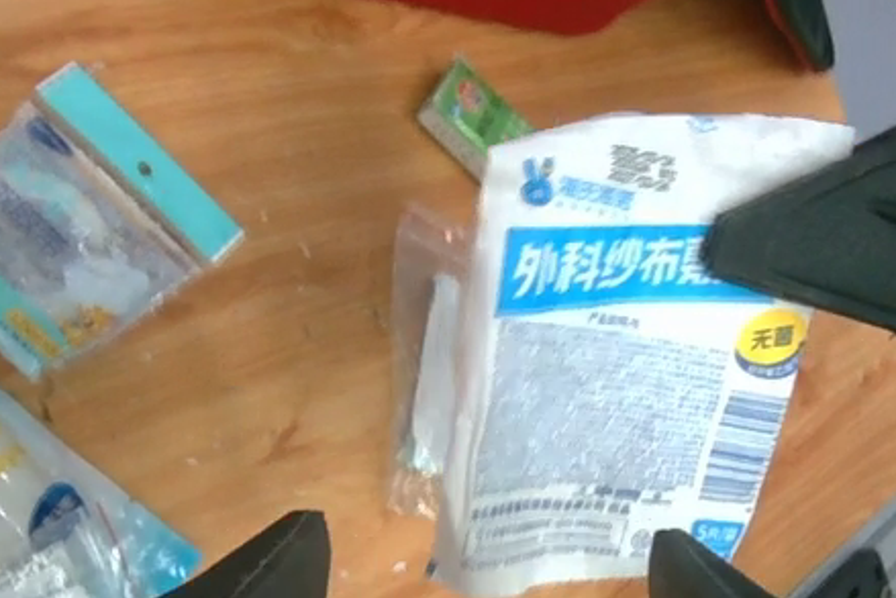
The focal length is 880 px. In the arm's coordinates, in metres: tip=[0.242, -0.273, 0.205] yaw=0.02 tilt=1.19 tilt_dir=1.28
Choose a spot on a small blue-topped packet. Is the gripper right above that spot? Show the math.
Small blue-topped packet: pixel (72, 227)
Spot straight below the gripper: (144, 576)
Gap right in the picture ≈ -0.040 m
Gap up in the picture ≈ 0.109 m
Picture right, in the arm's axes = (cos(yaw), sin(yaw)) = (cos(0.02), sin(0.02)) = (1.000, 0.020)
Picture up, in the arm's axes = (-sin(yaw), cos(yaw)) = (-0.020, 1.000)
Move = gap right × picture right + gap up × picture up = -0.040 × (1.000, 0.020) + 0.109 × (-0.020, 1.000) = (-0.042, 0.108) m
Goal = tip + move = (0.242, -0.273) + (-0.042, 0.108) = (0.200, -0.165) m
Length of the move = √((-0.042)² + 0.108²) = 0.116 m
Lined up (within 0.02 m)? 0.116 ≥ 0.02, so no
